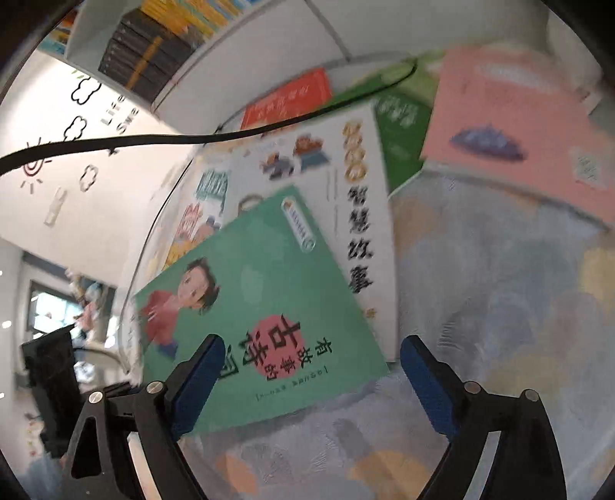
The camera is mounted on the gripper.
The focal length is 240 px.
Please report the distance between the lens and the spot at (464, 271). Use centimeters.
roughly 11.6 centimeters

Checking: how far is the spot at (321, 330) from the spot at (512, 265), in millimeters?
roughly 126 millimeters

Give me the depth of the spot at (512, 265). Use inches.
roughly 3.9 inches

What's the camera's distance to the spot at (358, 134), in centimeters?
roughly 19.5 centimeters

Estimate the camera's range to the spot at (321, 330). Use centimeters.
roughly 14.6 centimeters

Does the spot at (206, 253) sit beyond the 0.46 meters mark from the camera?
no

